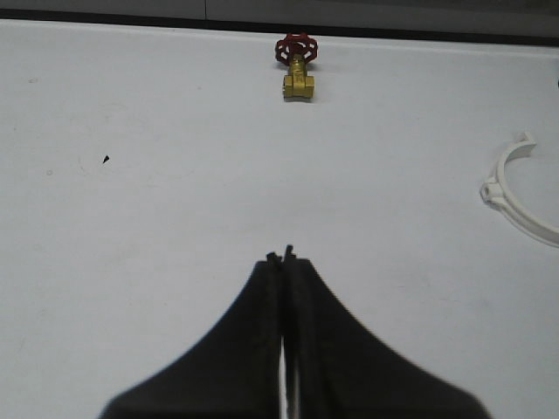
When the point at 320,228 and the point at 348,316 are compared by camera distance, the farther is the point at 320,228.
